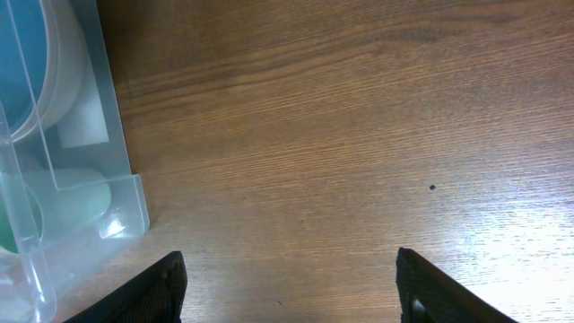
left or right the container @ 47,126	Left
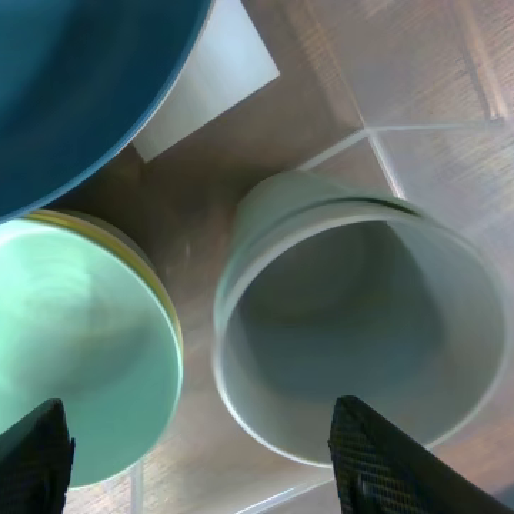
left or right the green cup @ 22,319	Left
